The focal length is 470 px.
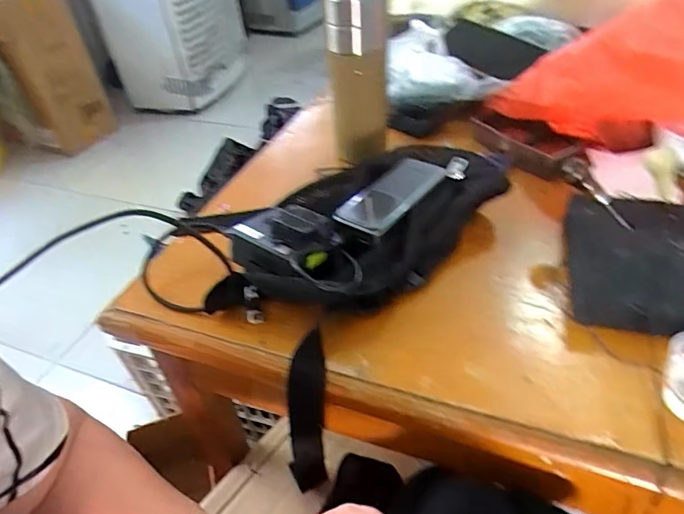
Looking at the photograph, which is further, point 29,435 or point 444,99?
point 444,99

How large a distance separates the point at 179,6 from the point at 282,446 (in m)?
2.47

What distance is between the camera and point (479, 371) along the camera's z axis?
1.170 ft

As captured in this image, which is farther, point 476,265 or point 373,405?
point 476,265

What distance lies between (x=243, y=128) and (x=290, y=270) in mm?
1650

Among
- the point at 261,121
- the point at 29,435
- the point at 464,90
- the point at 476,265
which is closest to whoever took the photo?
the point at 29,435

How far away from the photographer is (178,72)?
2.04 meters

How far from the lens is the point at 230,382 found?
47.8cm

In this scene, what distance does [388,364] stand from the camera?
37.0 centimetres

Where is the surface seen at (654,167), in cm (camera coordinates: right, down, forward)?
(26.5, -7.6, 39.9)

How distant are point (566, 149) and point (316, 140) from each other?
1.033ft

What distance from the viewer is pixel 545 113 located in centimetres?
57.3

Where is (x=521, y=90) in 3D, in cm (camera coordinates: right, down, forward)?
(23.0, -21.2, 60.2)

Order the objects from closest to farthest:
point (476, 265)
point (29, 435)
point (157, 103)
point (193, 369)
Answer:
point (29, 435), point (476, 265), point (193, 369), point (157, 103)

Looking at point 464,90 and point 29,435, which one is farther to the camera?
point 464,90

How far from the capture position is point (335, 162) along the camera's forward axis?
1.860 feet

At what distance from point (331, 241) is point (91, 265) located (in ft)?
4.88

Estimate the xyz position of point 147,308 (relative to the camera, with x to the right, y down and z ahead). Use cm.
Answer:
(-17.8, 4.7, 43.2)

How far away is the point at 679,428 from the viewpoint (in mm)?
315

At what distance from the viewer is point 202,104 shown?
2.10 m

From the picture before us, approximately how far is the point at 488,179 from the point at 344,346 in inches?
8.73

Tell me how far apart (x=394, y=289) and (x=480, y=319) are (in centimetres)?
7.4

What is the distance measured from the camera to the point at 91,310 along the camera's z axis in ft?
5.51
